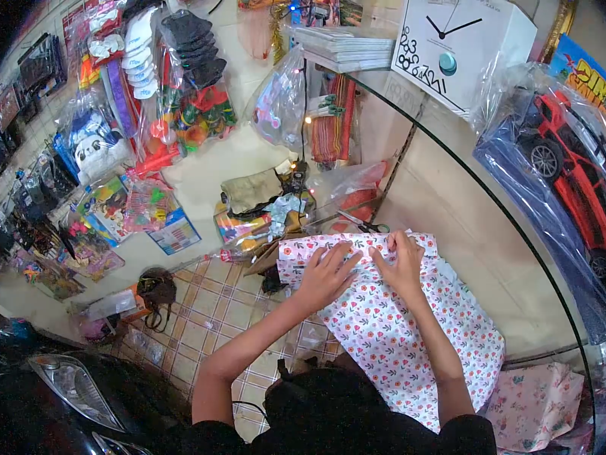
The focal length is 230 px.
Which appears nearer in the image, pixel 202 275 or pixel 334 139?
pixel 334 139

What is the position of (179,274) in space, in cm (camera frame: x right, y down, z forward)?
(-87.3, 32.8, 144.6)

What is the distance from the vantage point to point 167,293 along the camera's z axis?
1377mm

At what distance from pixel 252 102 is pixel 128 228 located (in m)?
0.81

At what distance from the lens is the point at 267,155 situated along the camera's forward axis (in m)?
1.16

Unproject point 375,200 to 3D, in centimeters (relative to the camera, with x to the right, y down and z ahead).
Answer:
(22.9, -8.4, 70.8)

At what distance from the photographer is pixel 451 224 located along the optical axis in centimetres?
47.7

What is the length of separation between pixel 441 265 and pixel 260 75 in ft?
2.91

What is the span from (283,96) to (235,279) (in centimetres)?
121.9

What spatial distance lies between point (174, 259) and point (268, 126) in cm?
117.4

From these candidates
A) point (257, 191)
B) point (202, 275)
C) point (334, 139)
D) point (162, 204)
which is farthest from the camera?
point (202, 275)

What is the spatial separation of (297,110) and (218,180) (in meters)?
1.82

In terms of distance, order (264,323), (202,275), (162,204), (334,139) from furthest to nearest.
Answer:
(202,275) > (162,204) > (334,139) > (264,323)

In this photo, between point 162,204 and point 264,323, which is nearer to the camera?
point 264,323

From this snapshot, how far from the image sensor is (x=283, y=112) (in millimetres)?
624

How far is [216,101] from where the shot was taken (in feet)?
2.03

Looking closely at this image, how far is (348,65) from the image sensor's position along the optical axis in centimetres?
21.2

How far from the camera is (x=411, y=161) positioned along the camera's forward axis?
0.49m

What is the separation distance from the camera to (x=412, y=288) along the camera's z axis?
1.172 feet

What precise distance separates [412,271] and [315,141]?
1.479 ft

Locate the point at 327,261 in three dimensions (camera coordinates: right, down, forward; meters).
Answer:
(0.043, 0.060, 0.405)

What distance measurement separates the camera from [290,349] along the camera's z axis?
128.5 centimetres

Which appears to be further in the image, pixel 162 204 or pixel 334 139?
pixel 162 204
